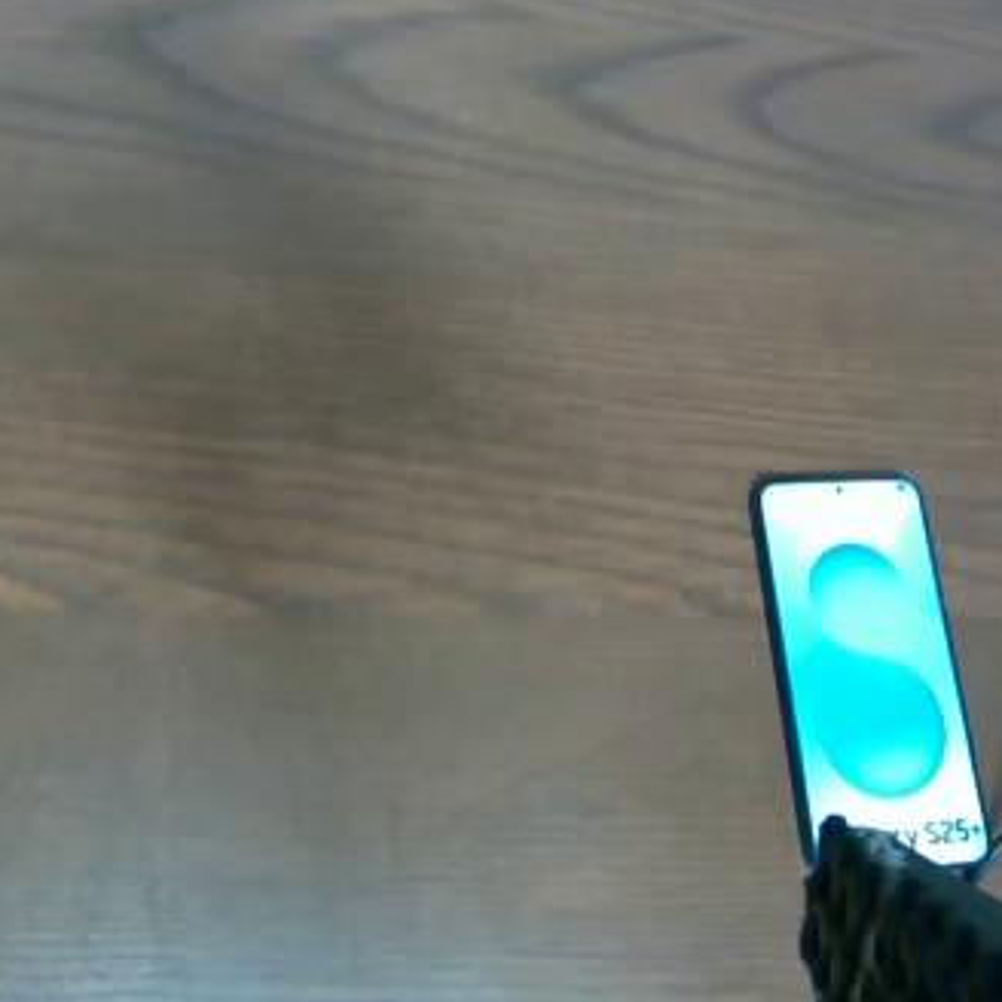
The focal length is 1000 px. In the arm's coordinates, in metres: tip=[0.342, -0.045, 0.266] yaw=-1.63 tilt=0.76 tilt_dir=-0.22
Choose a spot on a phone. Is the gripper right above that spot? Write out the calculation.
Phone: at (859, 627)
Going straight down, the gripper lands at: (268, 846)
Error right in the picture: about 0.233 m
Error up in the picture: about 0.085 m
Picture right, in the arm's axes = (cos(yaw), sin(yaw)) = (cos(-1.63), sin(-1.63)) = (-0.059, -0.998)
Picture up, in the arm's axes = (-sin(yaw), cos(yaw)) = (0.998, -0.059)
Move = error right * picture right + error up * picture up = 0.233 * (-0.059, -0.998) + 0.085 * (0.998, -0.059) = (0.071, -0.238) m
New position = tip + move = (0.342, -0.045) + (0.071, -0.238) = (0.413, -0.283) m
Distance to move = sqrt(0.071^2 + (-0.238)^2) = 0.248 m
Lined up (within 0.02 m)? 0.248 >= 0.02, so no
